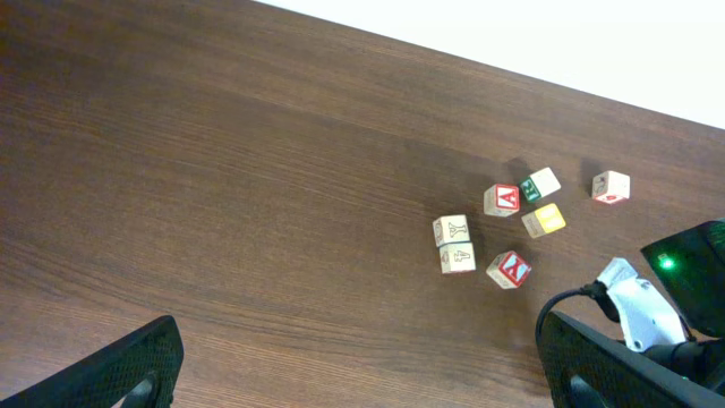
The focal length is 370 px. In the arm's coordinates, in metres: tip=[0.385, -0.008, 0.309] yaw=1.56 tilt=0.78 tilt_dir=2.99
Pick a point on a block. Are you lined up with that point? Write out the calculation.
Block: pixel (542, 220)
Where the gripper would land if it went straight down: (322, 326)
Offset right in the picture ~ 0.253 m
Offset up in the picture ~ 0.120 m
Picture right, in the arm's axes = (cos(yaw), sin(yaw)) = (cos(1.56), sin(1.56)) = (0.011, 1.000)
Picture up, in the arm's axes = (-sin(yaw), cos(yaw)) = (-1.000, 0.011)
Move = offset right * picture right + offset up * picture up = 0.253 * (0.011, 1.000) + 0.120 * (-1.000, 0.011) = (-0.117, 0.254) m
Target = tip + move = (0.385, -0.008) + (-0.117, 0.254) = (0.268, 0.246) m
Distance to move = sqrt((-0.117)**2 + 0.254**2) = 0.280 m
Lined up (within 0.02 m)? 0.280 >= 0.02, so no
